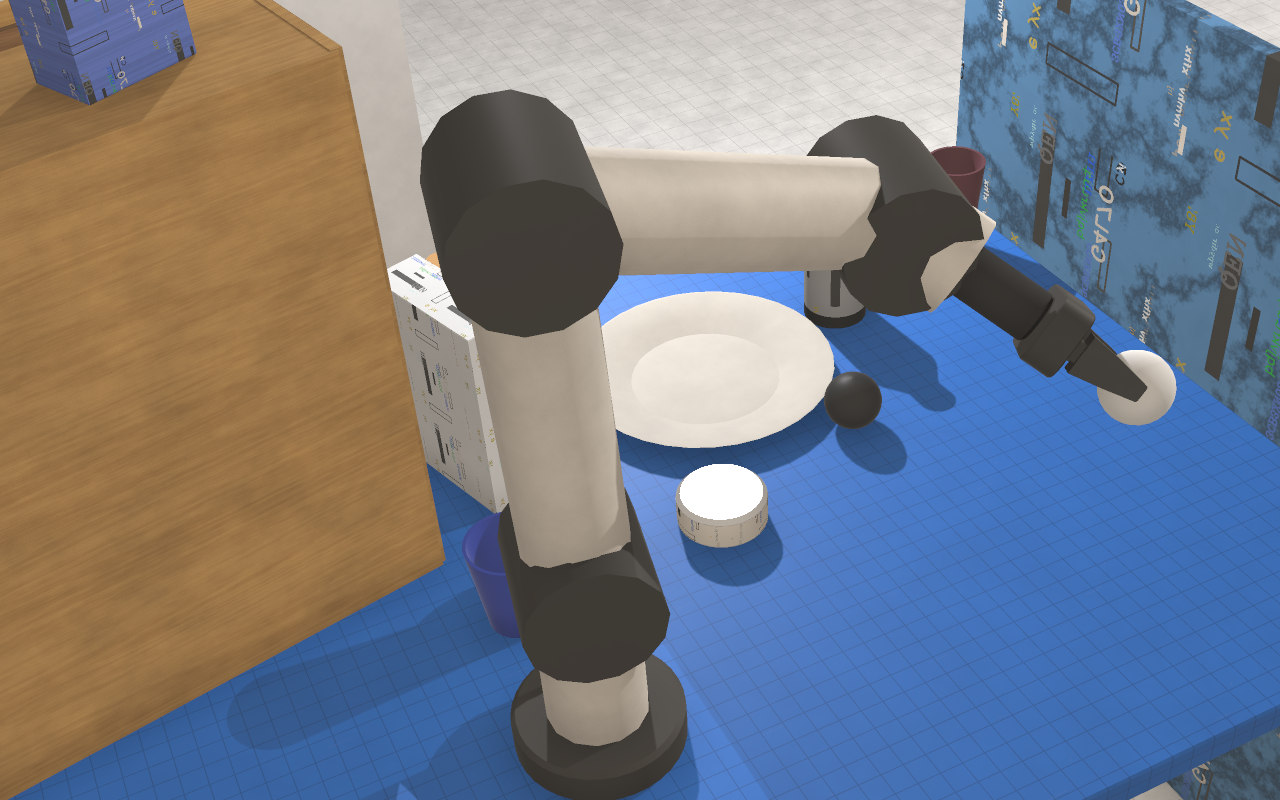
1. How far away from the viewer does the ball at (853,400) sit? Roughly is fine.
5 feet.
2. Which has the larger depth value, the can at (722,505) or the plate at (713,368)?
The plate.
3. From this vantage point, how far off is pixel (775,306)? Roughly is fine.
6 feet.
4. Where along the depth axis is pixel (265,444), counting from the camera? Roughly is fine.
4 feet.
5. I'd like the distance from the camera to pixel (62,738). Roughly is fine.
4 feet.
